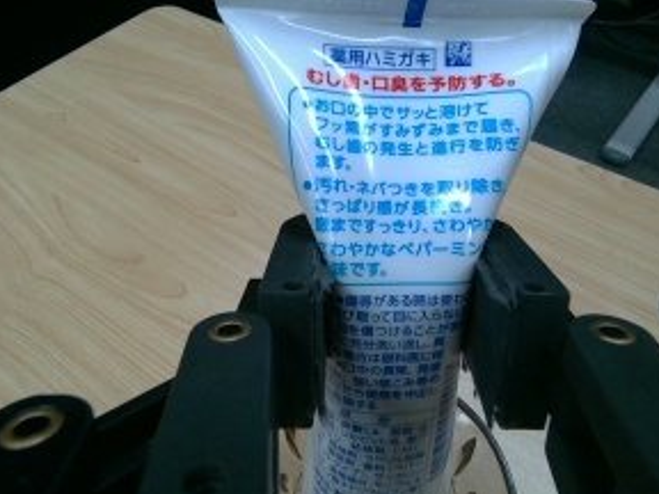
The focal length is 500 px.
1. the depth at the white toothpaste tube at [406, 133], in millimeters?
I'd say 79 mm.
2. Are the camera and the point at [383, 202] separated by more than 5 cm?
yes
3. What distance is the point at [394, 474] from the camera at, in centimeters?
It's roughly 9.5 cm from the lens.
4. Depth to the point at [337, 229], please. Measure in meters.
About 0.084 m.
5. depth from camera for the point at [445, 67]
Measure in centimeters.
I'd say 7.7 cm.
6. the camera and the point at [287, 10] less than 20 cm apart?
yes
